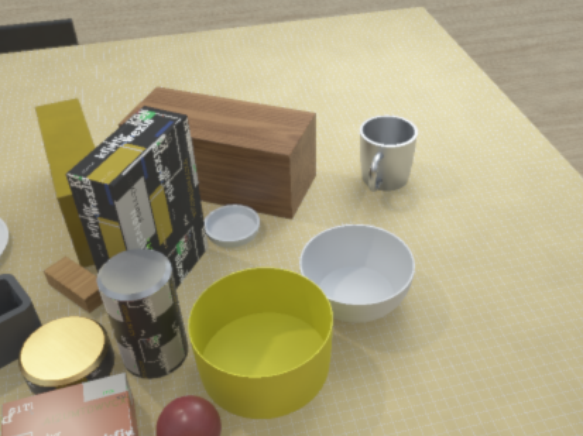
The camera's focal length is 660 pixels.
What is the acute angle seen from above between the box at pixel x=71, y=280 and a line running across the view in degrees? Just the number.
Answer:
39
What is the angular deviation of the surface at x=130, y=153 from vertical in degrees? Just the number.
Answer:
90
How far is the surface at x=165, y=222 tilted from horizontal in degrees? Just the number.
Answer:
90
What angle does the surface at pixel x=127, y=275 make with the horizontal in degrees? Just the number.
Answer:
0
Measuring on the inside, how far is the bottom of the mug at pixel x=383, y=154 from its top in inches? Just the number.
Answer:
2.8
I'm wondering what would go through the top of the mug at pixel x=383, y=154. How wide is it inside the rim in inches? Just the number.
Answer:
2.7
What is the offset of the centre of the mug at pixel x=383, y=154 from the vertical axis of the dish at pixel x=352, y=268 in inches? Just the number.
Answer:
8.8
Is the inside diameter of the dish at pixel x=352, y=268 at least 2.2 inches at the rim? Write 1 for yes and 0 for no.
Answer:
1
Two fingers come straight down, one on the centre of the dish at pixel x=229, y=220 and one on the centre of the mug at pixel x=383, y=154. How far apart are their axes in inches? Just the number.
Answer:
8.9
